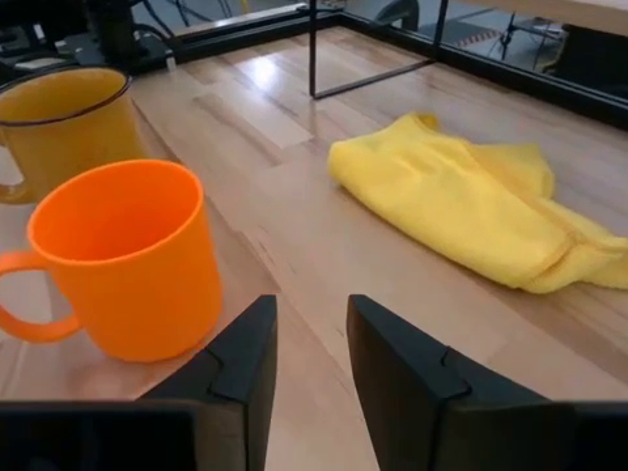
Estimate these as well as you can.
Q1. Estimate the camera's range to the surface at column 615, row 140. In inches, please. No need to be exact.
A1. 17

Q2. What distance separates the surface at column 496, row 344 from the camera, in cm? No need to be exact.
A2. 25

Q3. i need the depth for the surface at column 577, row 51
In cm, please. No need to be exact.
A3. 222

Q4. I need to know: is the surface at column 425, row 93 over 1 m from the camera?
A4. No.

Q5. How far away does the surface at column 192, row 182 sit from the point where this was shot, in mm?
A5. 218

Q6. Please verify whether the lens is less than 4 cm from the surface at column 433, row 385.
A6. No.

